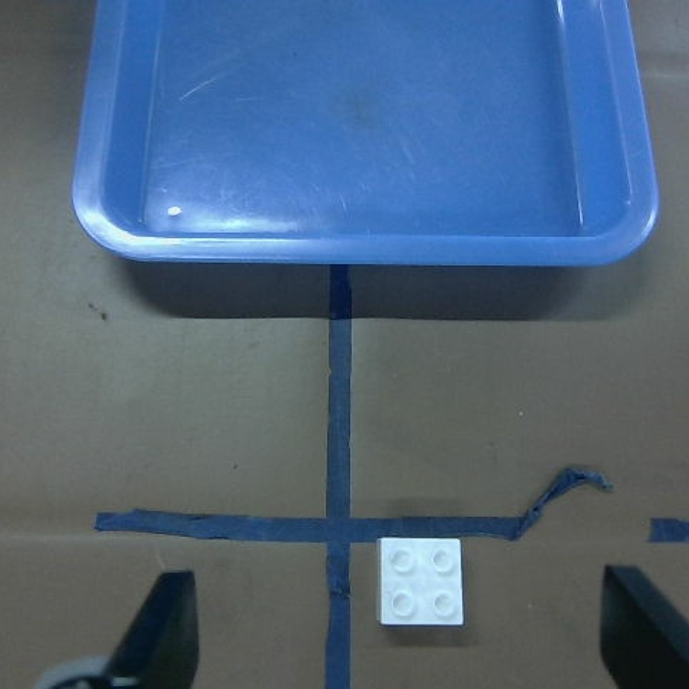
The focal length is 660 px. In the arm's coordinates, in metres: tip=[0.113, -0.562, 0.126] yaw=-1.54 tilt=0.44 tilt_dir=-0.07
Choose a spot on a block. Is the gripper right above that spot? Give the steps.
Block: pixel (418, 567)
Where the gripper would land: (364, 586)
Gap right in the picture ≈ 0.020 m
Gap up in the picture ≈ 0.006 m
Picture right, in the arm's axes = (cos(yaw), sin(yaw)) = (cos(-1.54), sin(-1.54)) = (0.031, -1.000)
Picture up, in the arm's axes = (-sin(yaw), cos(yaw)) = (1.000, 0.031)
Move = gap right * picture right + gap up * picture up = 0.020 * (0.031, -1.000) + 0.006 * (1.000, 0.031) = (0.007, -0.020) m
New position = tip + move = (0.113, -0.562) + (0.007, -0.020) = (0.120, -0.582) m
Distance to move = sqrt(0.007^2 + (-0.020)^2) = 0.021 m
Lined up (within 0.02 m)? 0.021 >= 0.02, so no
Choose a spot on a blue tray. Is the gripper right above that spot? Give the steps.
Blue tray: pixel (439, 132)
Where the gripper would land: (364, 586)
Gap right in the picture ≈ 0.044 m
Gap up in the picture ≈ 0.221 m
Picture right, in the arm's axes = (cos(yaw), sin(yaw)) = (cos(-1.54), sin(-1.54)) = (0.031, -1.000)
Picture up, in the arm's axes = (-sin(yaw), cos(yaw)) = (1.000, 0.031)
Move = gap right * picture right + gap up * picture up = 0.044 * (0.031, -1.000) + 0.221 * (1.000, 0.031) = (0.222, -0.037) m
New position = tip + move = (0.113, -0.562) + (0.222, -0.037) = (0.335, -0.599) m
Distance to move = sqrt(0.222^2 + (-0.037)^2) = 0.225 m
Lined up (within 0.02 m)? 0.225 >= 0.02, so no
